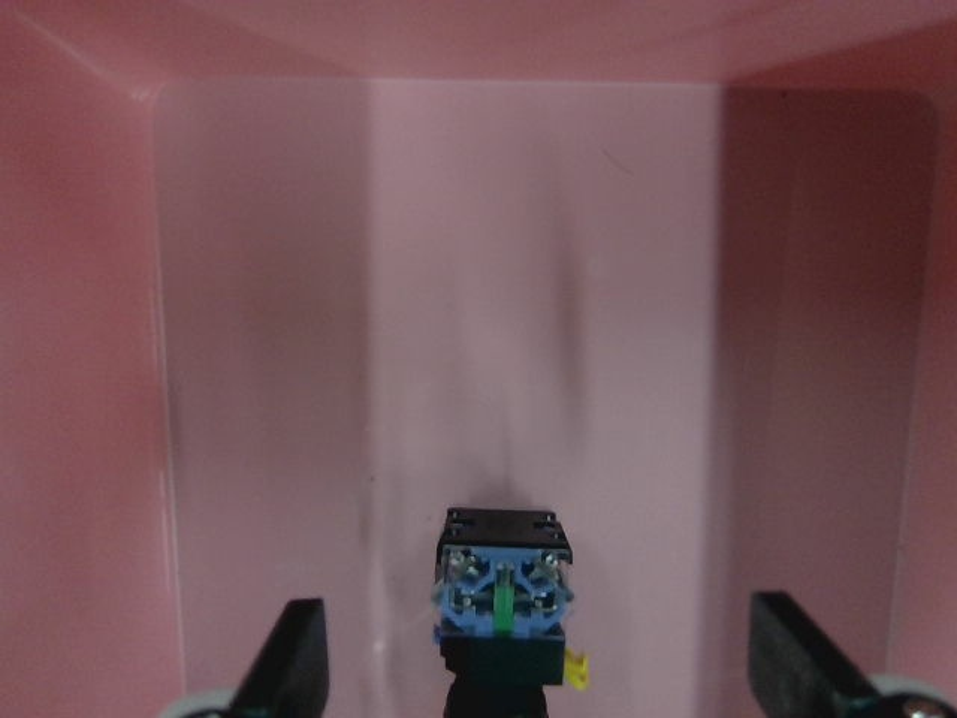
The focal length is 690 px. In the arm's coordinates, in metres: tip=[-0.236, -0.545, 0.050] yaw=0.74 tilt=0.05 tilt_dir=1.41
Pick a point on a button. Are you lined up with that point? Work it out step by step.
Button: at (503, 599)
Going straight down, the gripper lands at: (526, 581)
Error right in the image ≈ -0.006 m
Error up in the image ≈ -0.004 m
Image right, in the arm's axes = (cos(yaw), sin(yaw)) = (cos(0.74), sin(0.74)) = (0.738, 0.674)
Image up, in the arm's axes = (-sin(yaw), cos(yaw)) = (-0.674, 0.738)
Move = error right × image right + error up × image up = -0.006 × (0.738, 0.674) + (-0.004) × (-0.674, 0.738) = (-0.002, -0.007) m
New position = tip + move = (-0.236, -0.545) + (-0.002, -0.007) = (-0.238, -0.552) m
Length of the move = √((-0.002)² + (-0.007)²) = 0.007 m
Lined up (within 0.02 m)? 0.007 < 0.02, so yes
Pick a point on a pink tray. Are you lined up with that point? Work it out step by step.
Pink tray: at (90, 374)
Going straight down, the gripper lands at: (526, 581)
Error right in the image ≈ -0.104 m
Error up in the image ≈ 0.057 m
Image right, in the arm's axes = (cos(yaw), sin(yaw)) = (cos(0.74), sin(0.74)) = (0.738, 0.674)
Image up, in the arm's axes = (-sin(yaw), cos(yaw)) = (-0.674, 0.738)
Move = error right × image right + error up × image up = -0.104 × (0.738, 0.674) + 0.057 × (-0.674, 0.738) = (-0.115, -0.028) m
New position = tip + move = (-0.236, -0.545) + (-0.115, -0.028) = (-0.351, -0.573) m
Length of the move = √((-0.115)² + (-0.028)²) = 0.118 m
Lined up (within 0.02 m)? 0.118 ≥ 0.02, so no
